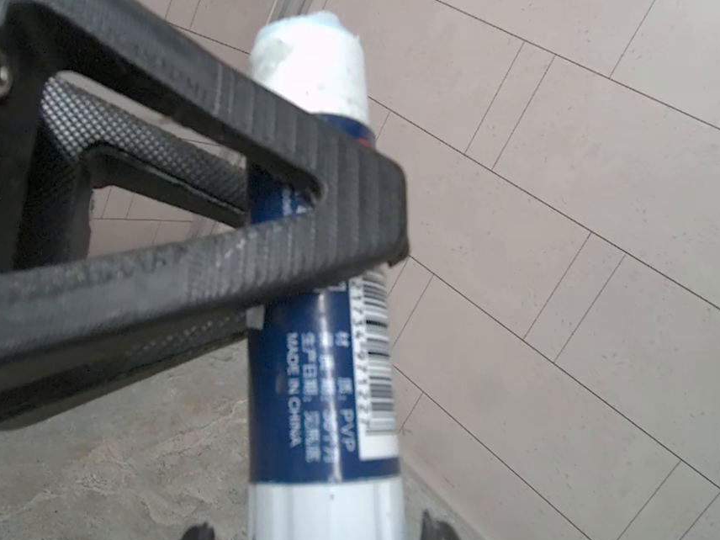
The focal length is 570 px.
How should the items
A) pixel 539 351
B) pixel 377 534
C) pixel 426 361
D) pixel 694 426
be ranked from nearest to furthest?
pixel 377 534 < pixel 694 426 < pixel 539 351 < pixel 426 361

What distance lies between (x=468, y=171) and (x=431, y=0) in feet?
0.666

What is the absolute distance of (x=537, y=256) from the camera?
0.639 m

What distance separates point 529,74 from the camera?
2.067 ft

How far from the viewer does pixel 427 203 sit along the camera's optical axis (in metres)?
0.699

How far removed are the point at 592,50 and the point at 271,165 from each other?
23.68 inches

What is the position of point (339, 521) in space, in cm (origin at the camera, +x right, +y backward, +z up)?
(-0.4, -8.6, -3.5)

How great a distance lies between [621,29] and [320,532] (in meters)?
0.624

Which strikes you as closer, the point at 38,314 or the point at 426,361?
the point at 38,314

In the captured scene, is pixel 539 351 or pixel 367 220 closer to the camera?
pixel 367 220

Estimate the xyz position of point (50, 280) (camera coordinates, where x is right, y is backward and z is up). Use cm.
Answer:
(-3.9, -6.8, -0.1)

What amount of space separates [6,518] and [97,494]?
0.068m

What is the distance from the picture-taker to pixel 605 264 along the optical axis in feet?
1.991

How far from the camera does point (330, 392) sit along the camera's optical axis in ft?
0.292

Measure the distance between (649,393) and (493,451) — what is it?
0.177m

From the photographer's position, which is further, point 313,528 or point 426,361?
point 426,361

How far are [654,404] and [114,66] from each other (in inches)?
24.61

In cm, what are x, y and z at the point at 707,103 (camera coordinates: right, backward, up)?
(32.4, -55.3, 14.7)

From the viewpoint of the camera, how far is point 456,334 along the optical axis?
691 millimetres

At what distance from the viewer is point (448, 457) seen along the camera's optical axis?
2.302 ft

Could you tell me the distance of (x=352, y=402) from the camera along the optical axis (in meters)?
0.090

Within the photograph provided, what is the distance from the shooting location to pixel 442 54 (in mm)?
677

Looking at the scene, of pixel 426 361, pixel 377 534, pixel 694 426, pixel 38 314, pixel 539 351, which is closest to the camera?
pixel 38 314
